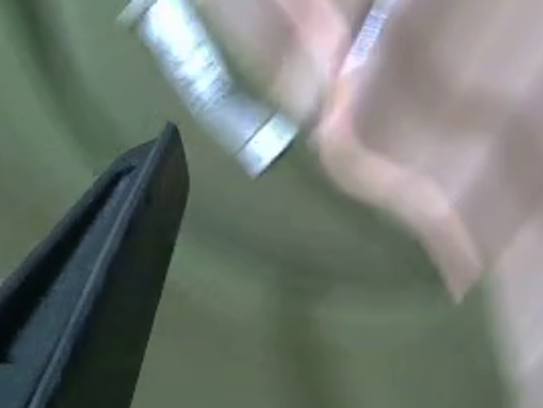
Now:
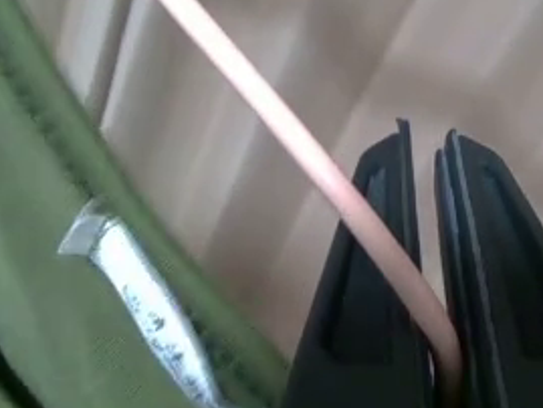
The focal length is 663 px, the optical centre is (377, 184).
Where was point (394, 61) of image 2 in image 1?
out of view
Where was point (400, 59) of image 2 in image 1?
out of view
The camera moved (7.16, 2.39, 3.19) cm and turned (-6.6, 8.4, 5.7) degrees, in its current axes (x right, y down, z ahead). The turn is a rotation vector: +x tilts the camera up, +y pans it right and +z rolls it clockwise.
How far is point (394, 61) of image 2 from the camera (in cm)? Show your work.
In image 1: out of view, so can't triangulate
Depth by eye ≈ 60.2 cm
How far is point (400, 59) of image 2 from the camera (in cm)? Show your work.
In image 1: out of view, so can't triangulate
Depth by eye ≈ 60.0 cm
